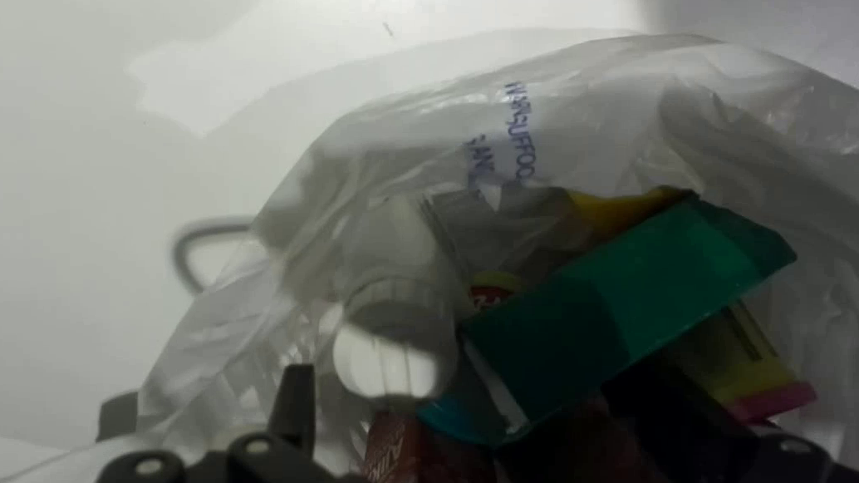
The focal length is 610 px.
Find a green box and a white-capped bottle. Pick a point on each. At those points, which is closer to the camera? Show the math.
Green box: at (629, 308), depth ≈ 18.0 cm
White-capped bottle: at (396, 357), depth ≈ 15.5 cm
Compare the depths: 15.5 < 18.0
Closer: white-capped bottle
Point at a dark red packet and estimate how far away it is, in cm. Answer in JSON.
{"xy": [428, 470], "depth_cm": 22.5}
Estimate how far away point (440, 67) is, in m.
0.23
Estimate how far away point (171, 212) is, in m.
0.27
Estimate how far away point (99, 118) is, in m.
0.25
